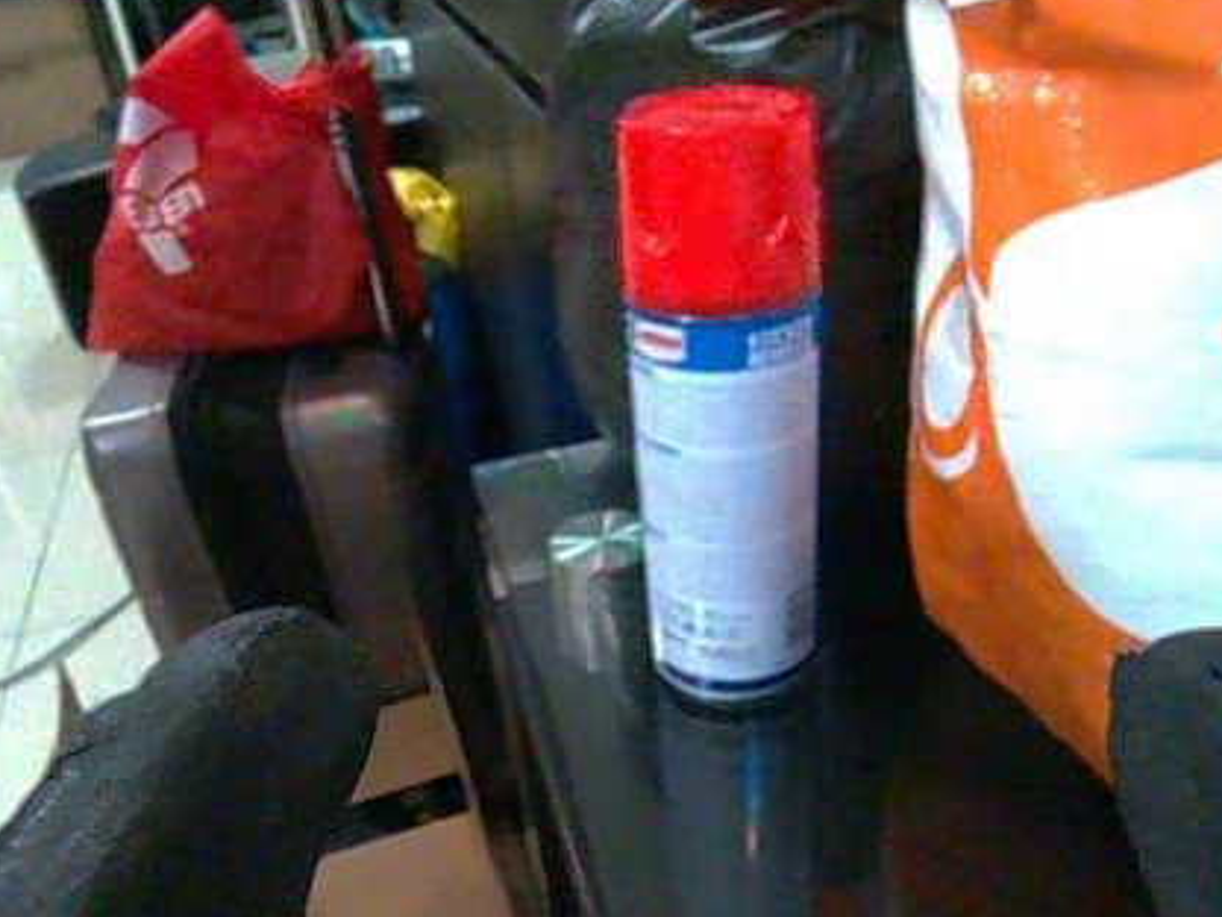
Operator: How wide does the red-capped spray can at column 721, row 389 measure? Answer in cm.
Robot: 5.8cm
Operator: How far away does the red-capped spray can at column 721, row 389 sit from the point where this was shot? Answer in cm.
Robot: 35.3cm
